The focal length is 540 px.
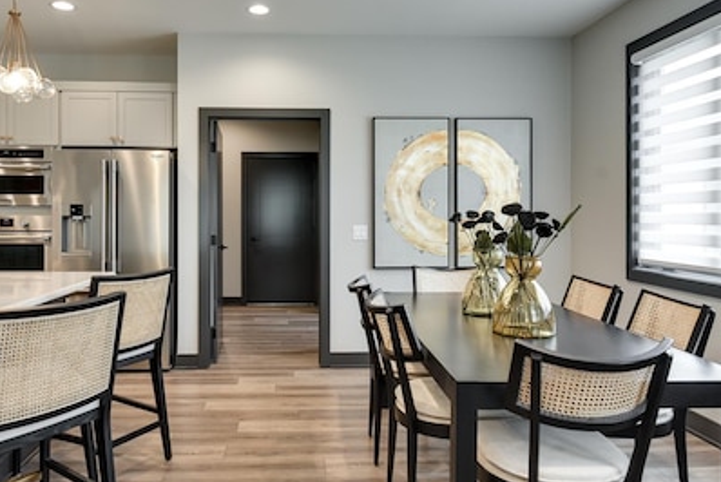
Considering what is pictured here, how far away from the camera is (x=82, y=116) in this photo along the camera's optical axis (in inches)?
163

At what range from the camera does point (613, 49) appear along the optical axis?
3918mm

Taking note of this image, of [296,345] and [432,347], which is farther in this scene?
[296,345]

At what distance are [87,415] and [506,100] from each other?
380cm

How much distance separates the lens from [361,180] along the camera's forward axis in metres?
4.34

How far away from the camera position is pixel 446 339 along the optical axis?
6.95 feet

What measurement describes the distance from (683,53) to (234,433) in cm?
338

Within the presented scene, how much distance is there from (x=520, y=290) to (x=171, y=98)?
3261mm

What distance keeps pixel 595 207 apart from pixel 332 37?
7.90 feet

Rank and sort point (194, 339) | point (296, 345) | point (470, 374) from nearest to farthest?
point (470, 374) → point (194, 339) → point (296, 345)

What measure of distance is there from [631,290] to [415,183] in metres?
1.67

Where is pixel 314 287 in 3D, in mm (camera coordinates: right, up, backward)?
(-644, -610, -7333)

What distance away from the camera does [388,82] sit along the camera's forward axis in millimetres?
4307

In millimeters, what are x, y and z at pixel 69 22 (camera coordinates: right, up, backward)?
(-2170, 1627, -3765)

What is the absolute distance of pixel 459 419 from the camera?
1629 mm

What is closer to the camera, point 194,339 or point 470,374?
point 470,374

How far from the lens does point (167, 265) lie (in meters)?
4.10

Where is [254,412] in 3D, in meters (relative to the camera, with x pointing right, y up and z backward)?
(-0.66, -1.04, -3.34)

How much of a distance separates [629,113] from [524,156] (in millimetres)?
881

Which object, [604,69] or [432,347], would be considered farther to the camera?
[604,69]

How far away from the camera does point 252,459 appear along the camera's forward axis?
8.91ft

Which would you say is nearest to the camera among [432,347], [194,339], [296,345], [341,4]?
[432,347]

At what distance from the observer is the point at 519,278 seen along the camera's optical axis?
7.16 ft
